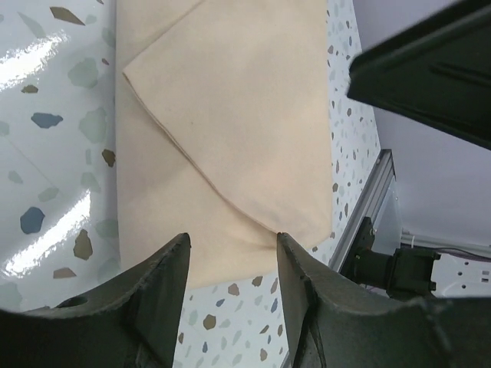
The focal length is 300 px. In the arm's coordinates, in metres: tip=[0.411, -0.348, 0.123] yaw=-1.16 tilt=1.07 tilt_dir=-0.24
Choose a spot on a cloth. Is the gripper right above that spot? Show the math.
Cloth: pixel (224, 137)
Spot straight below the gripper: (150, 217)
Error right in the image ≈ 0.061 m
Error up in the image ≈ 0.057 m
Image right, in the arm's axes = (cos(yaw), sin(yaw)) = (cos(-1.16), sin(-1.16)) = (0.399, -0.917)
Image up, in the arm's axes = (-sin(yaw), cos(yaw)) = (0.917, 0.399)
Move = error right × image right + error up × image up = 0.061 × (0.399, -0.917) + 0.057 × (0.917, 0.399) = (0.077, -0.033) m
Goal = tip + move = (0.411, -0.348) + (0.077, -0.033) = (0.488, -0.381) m
Length of the move = √(0.077² + (-0.033)²) = 0.084 m
Lined up (within 0.02 m)? 0.084 ≥ 0.02, so no
